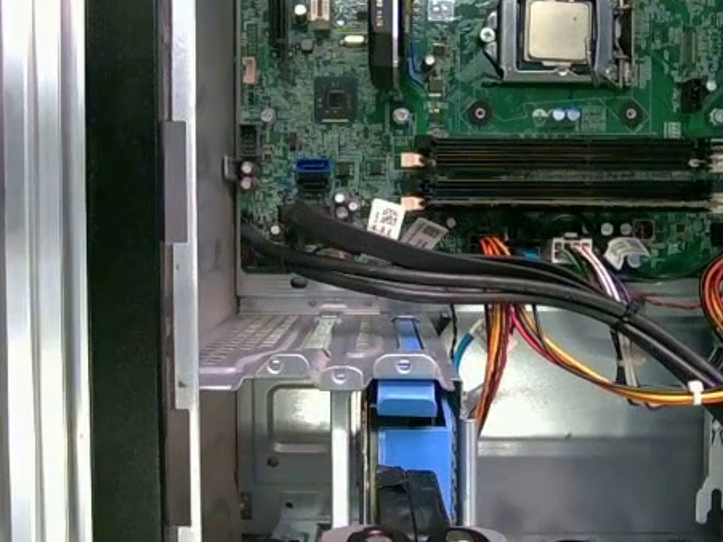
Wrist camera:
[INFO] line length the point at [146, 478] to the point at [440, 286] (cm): 12.8
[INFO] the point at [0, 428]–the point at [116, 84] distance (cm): 26.5
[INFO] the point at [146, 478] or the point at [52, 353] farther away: point at [52, 353]
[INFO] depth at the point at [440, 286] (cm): 24.7
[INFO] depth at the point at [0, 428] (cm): 34.6
